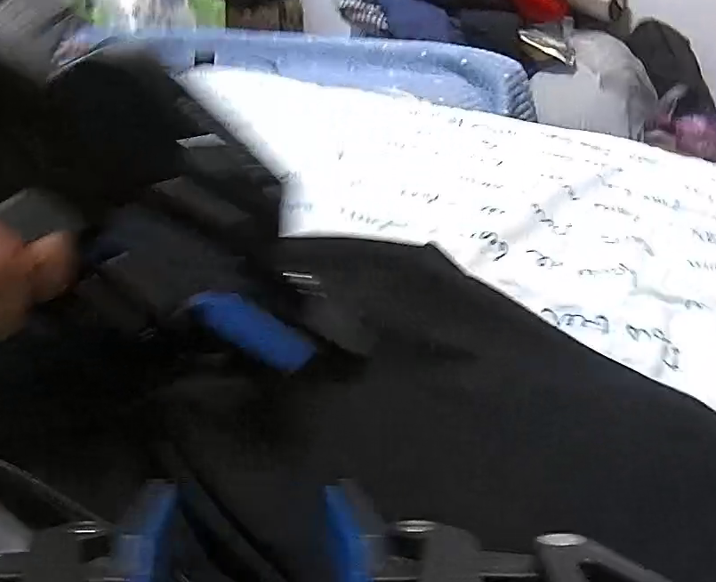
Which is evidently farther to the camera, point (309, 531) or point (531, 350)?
point (531, 350)

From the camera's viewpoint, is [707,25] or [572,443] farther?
[707,25]

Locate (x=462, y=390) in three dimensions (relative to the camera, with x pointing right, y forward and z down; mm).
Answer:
(37, 234, 35)

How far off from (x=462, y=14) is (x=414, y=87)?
86.4cm

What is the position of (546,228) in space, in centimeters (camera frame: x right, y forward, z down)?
(12.5, 42.8, -4.2)

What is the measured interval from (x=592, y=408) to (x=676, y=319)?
13.6cm

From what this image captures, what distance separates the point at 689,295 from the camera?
0.356 meters

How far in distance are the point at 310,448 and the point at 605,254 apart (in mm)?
272

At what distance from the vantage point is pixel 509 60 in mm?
1152

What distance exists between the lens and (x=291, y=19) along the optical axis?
112.85 inches

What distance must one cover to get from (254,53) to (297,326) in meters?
1.225

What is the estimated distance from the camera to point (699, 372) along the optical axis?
0.284 metres

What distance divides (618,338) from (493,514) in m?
0.160

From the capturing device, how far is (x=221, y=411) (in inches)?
8.45

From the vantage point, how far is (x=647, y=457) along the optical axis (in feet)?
0.650

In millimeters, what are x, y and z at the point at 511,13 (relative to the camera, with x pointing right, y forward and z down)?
(485, 1872, -836)

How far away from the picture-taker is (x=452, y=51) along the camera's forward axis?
1.186m

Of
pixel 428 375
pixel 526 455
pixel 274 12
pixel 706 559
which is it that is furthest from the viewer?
pixel 274 12

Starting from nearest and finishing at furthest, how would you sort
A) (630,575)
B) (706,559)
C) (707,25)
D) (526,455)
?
(630,575), (706,559), (526,455), (707,25)

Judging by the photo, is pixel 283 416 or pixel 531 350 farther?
pixel 531 350

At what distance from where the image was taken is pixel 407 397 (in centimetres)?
22.7

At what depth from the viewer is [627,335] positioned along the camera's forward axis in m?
0.310

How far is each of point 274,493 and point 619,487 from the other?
10.5cm
